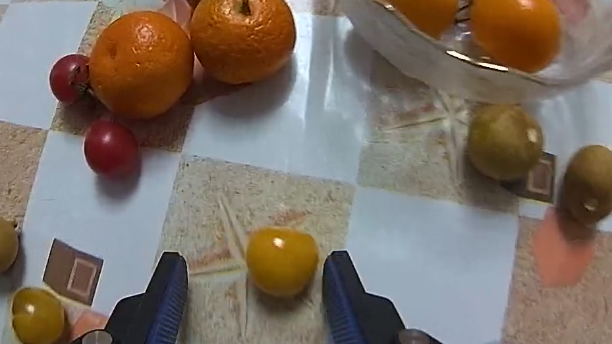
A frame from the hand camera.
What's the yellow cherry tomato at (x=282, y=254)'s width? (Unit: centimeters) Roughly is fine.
About 2 centimeters.

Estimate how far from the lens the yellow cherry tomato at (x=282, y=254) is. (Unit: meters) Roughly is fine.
About 0.11 meters.

